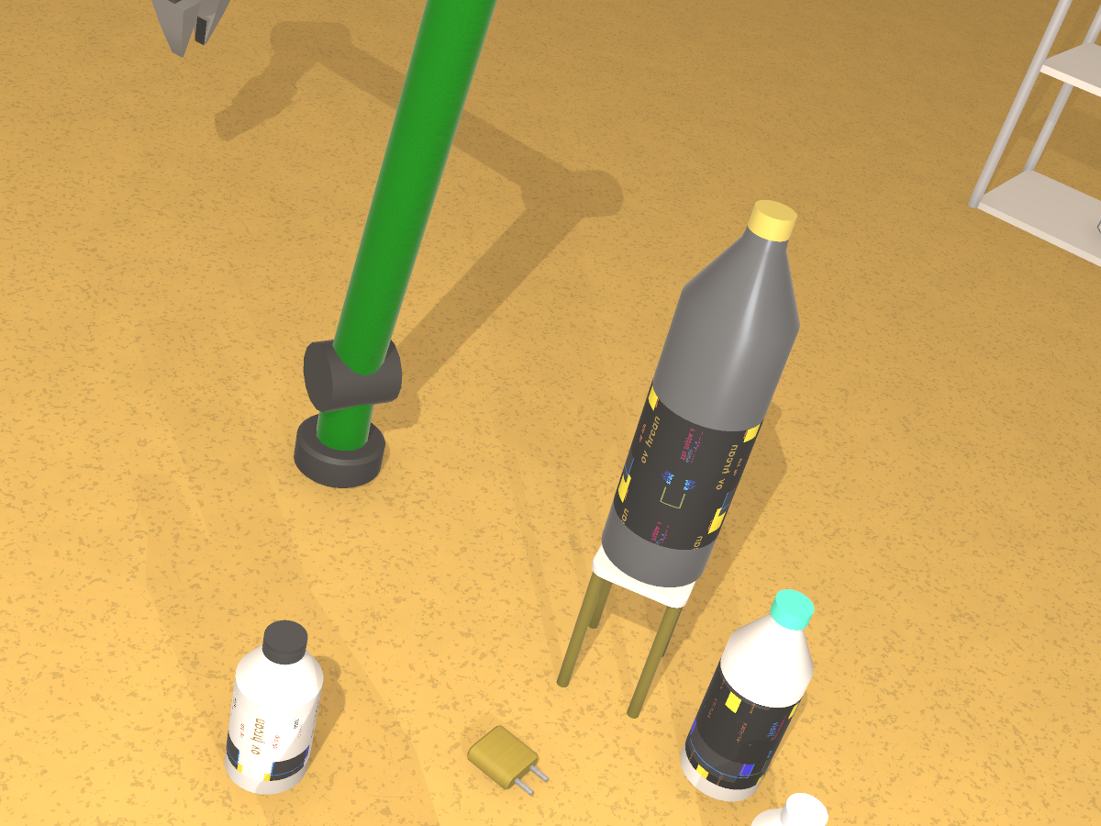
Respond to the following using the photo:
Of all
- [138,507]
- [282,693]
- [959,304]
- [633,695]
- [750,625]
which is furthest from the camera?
[959,304]

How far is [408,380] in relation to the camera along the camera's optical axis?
1413 mm

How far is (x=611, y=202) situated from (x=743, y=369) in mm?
1072

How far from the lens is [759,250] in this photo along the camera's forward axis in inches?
34.29

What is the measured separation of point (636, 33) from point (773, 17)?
0.503m

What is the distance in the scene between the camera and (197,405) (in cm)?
129.1

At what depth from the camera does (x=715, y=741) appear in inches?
39.40

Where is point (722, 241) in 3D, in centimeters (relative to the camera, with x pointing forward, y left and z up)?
(189.9, -25.6, 25.5)

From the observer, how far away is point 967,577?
134.9cm

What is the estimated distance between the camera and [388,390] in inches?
47.17

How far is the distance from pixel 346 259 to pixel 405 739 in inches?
29.94

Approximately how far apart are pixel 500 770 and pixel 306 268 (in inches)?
30.67

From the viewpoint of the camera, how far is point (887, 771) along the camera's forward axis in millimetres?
1094

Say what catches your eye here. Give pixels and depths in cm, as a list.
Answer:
- plug (505, 758): 99.0 cm

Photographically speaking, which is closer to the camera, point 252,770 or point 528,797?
point 252,770

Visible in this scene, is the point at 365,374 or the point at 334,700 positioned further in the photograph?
the point at 365,374

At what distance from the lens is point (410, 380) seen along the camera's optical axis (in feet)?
4.638

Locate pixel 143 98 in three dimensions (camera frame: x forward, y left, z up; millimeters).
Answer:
(1848, 589, 455)
